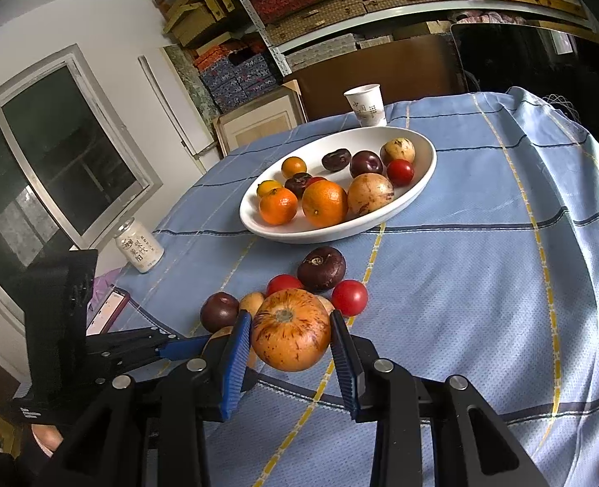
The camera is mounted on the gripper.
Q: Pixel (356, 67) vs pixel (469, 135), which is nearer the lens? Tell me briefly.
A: Pixel (469, 135).
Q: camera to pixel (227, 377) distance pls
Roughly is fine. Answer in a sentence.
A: It's 71 millimetres away.
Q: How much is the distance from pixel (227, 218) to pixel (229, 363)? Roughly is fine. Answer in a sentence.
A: It's about 358 millimetres.
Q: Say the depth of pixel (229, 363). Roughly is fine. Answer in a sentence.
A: That's 77 millimetres.
